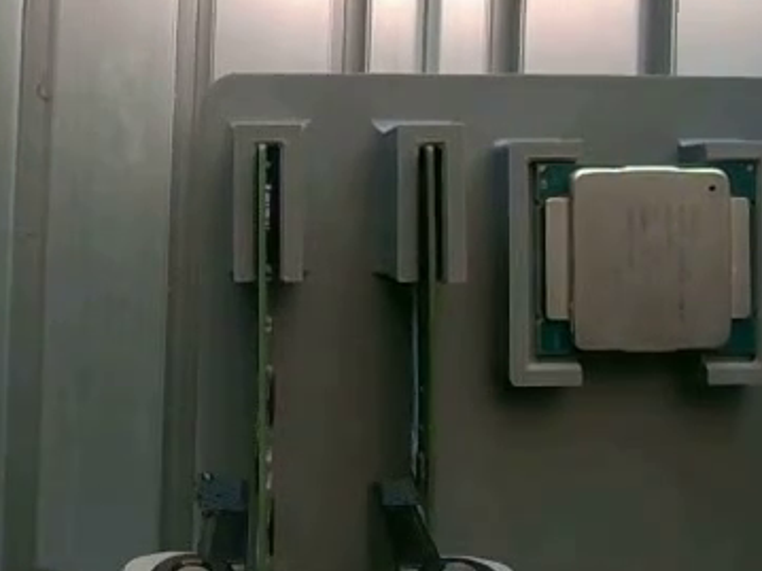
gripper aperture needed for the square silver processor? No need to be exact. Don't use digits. thirty-eight millimetres
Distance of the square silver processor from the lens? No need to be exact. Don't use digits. one hundred ninety-four millimetres
